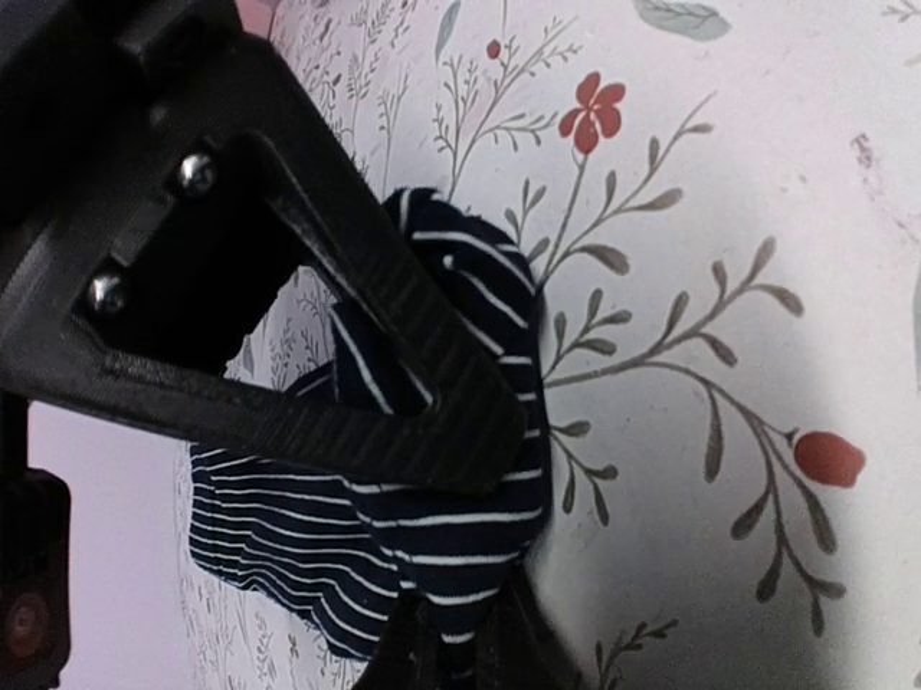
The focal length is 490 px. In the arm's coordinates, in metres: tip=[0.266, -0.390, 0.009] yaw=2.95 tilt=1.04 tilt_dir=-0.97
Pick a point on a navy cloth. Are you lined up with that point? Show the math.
Navy cloth: pixel (327, 545)
Spot straight below the gripper: (485, 579)
Error right in the image: about -0.063 m
Error up in the image: about -0.003 m
Image right, in the arm's axes = (cos(yaw), sin(yaw)) = (cos(2.95), sin(2.95)) = (-0.982, 0.190)
Image up, in the arm's axes = (-sin(yaw), cos(yaw)) = (-0.190, -0.982)
Move = error right * image right + error up * image up = -0.063 * (-0.982, 0.190) + (-0.003) * (-0.190, -0.982) = (0.062, -0.009) m
New position = tip + move = (0.266, -0.390) + (0.062, -0.009) = (0.328, -0.399) m
Distance to move = sqrt(0.062^2 + (-0.009)^2) = 0.063 m
Lined up (within 0.02 m)? 0.063 >= 0.02, so no
